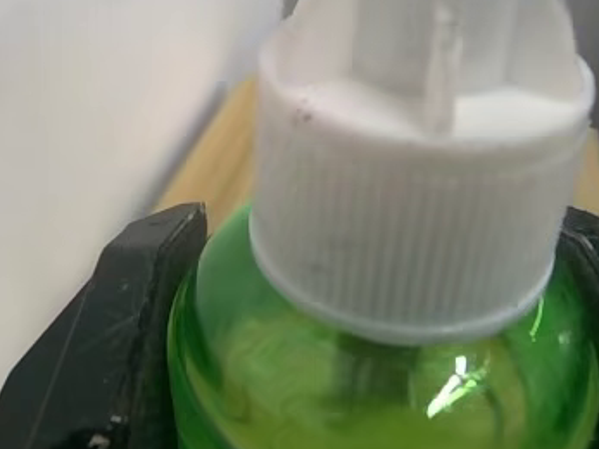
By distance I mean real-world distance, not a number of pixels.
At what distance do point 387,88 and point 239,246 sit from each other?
23mm

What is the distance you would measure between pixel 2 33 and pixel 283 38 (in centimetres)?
25.4

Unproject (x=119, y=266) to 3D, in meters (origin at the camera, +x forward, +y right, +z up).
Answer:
(0.074, -0.019, -0.004)

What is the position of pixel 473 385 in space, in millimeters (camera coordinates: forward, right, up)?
(63, 16, -15)

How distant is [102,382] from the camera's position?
0.062 metres

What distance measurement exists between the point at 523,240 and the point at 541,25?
0.059ft

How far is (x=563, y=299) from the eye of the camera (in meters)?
0.069

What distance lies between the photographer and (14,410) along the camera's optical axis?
62mm

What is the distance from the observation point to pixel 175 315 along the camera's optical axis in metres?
0.070

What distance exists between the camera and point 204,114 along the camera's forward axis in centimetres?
52.0

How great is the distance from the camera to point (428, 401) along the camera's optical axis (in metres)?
0.064

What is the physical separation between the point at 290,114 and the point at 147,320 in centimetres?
2.5

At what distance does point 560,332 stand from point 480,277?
0.61 inches

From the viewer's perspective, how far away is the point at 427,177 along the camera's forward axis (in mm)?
53

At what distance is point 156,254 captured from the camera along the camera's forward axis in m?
0.074

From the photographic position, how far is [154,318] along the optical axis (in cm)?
6.7

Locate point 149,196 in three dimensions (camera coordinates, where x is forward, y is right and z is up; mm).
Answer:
(456, -101, 20)

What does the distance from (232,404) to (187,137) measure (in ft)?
1.458
